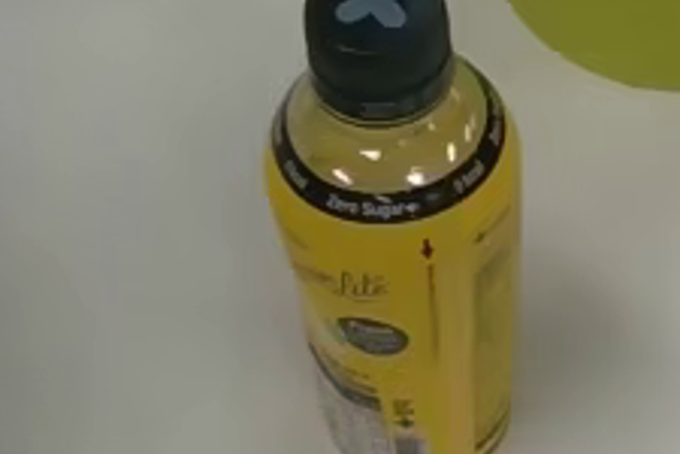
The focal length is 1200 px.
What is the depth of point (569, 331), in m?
0.431
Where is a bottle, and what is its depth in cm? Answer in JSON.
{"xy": [394, 192], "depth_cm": 26.3}
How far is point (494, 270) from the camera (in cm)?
29.7
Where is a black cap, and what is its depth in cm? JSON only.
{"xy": [370, 37], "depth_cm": 24.0}
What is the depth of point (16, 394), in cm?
42.1
